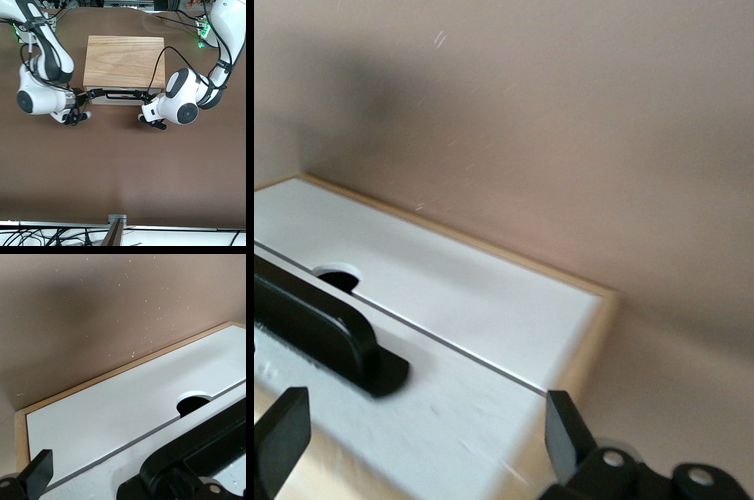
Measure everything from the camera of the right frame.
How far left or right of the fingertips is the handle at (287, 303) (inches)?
From here, 3 inches to the left.
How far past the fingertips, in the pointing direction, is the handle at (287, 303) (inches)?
2 inches ahead.
